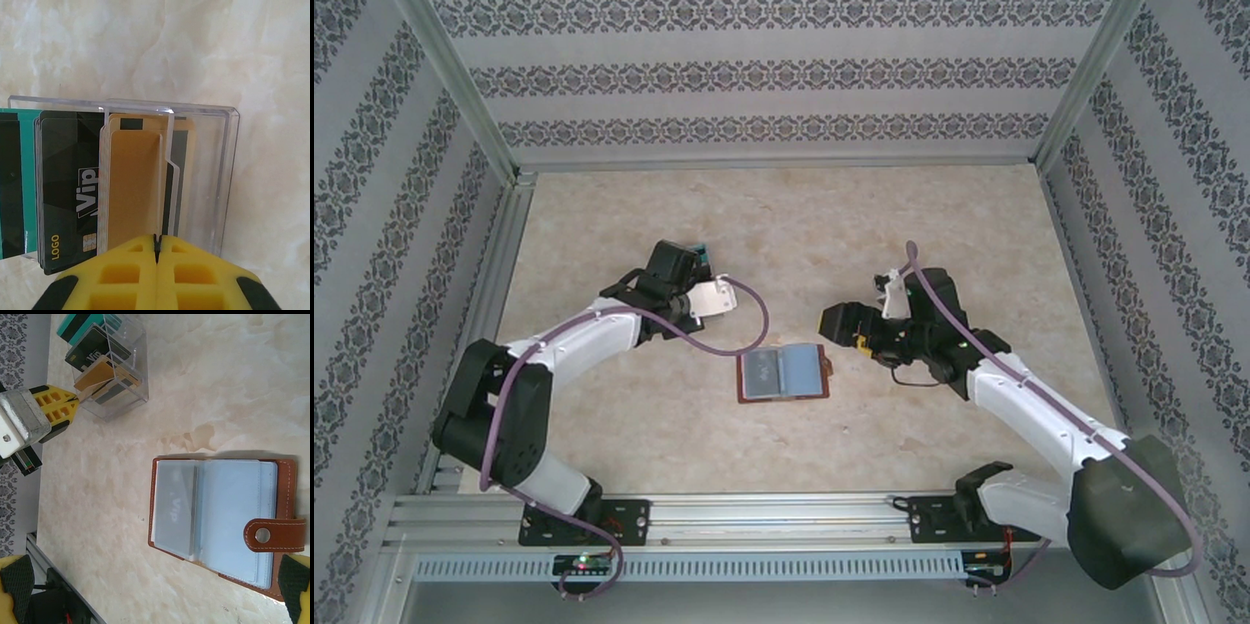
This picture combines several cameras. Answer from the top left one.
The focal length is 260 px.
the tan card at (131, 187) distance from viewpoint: 128 millimeters
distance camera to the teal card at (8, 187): 149 millimeters
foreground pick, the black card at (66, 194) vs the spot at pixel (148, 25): the black card at (66, 194)
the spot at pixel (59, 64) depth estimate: 213 millimeters
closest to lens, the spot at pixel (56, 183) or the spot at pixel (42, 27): the spot at pixel (56, 183)
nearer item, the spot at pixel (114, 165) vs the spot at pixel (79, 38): the spot at pixel (114, 165)
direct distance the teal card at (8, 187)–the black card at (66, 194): 39 millimeters
